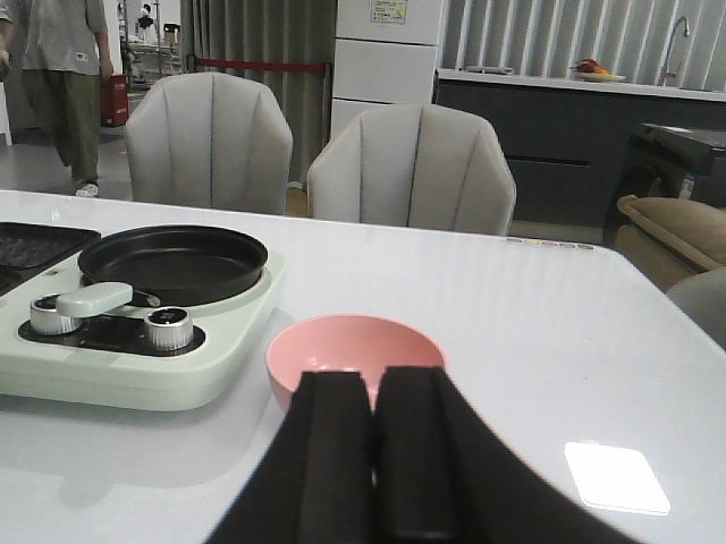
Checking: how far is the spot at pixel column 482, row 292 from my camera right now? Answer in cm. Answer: 68.7 centimetres
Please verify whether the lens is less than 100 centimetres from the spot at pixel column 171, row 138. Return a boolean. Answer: false
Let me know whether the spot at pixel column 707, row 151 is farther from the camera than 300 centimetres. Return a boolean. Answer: false
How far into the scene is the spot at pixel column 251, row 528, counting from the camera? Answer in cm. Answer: 6.9 centimetres
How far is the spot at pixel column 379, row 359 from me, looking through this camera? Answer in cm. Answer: 45.5 centimetres
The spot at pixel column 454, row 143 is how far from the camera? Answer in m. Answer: 1.318 metres
